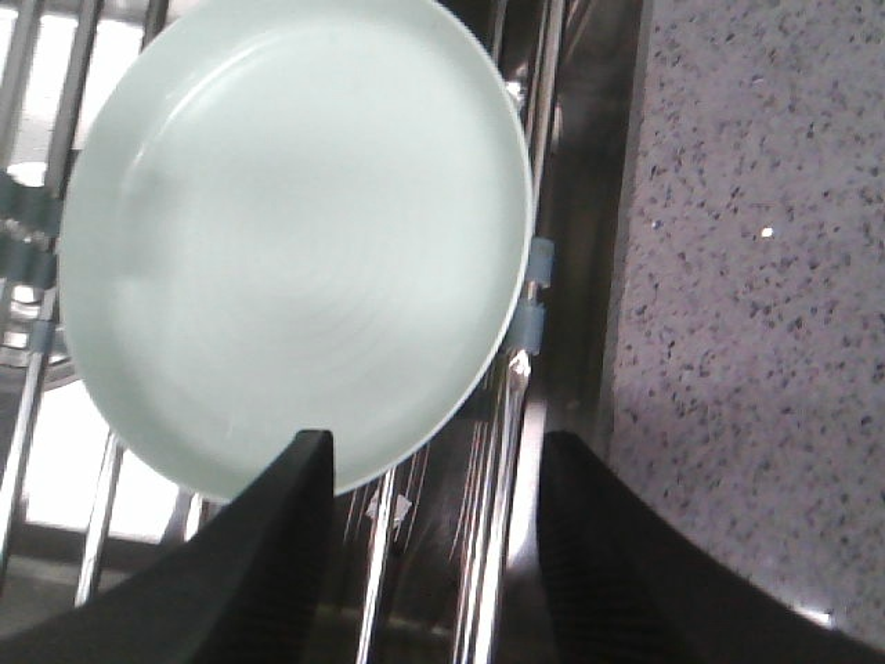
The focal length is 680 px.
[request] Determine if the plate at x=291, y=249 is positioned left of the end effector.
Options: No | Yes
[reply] Yes
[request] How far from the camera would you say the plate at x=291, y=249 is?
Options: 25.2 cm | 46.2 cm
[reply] 25.2 cm
